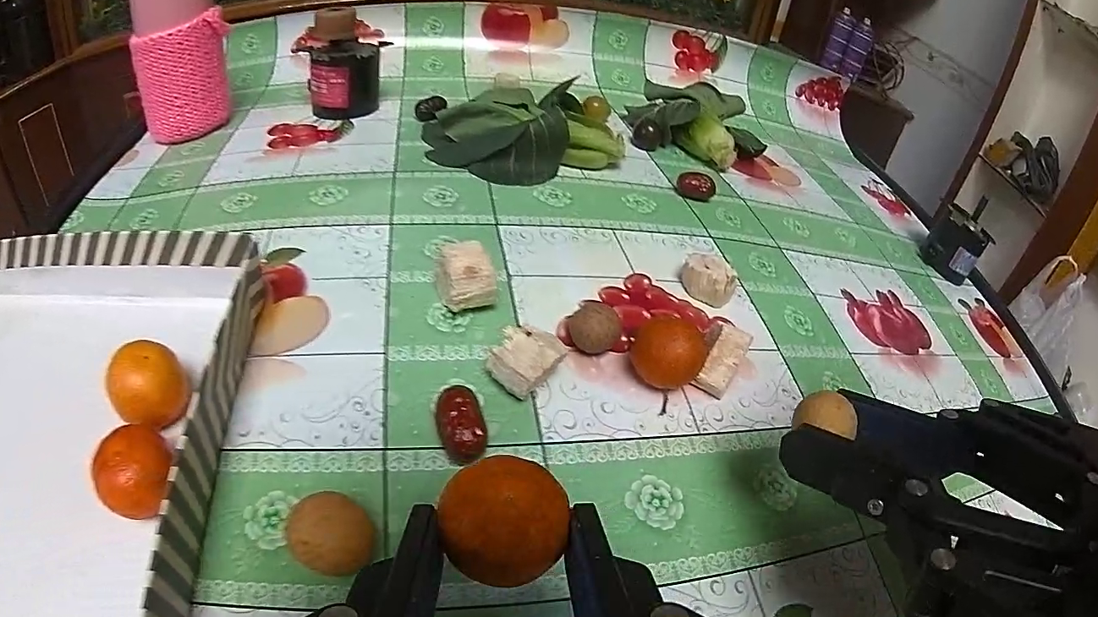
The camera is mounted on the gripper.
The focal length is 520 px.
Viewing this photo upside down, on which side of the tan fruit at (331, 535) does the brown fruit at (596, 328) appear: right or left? Left
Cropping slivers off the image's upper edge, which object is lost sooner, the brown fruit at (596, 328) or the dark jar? The dark jar
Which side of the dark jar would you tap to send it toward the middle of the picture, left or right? Left
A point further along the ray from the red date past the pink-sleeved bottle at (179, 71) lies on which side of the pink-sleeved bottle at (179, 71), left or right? Left
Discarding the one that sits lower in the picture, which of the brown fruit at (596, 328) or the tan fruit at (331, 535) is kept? The brown fruit
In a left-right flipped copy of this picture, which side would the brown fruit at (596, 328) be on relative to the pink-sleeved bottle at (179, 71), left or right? Left
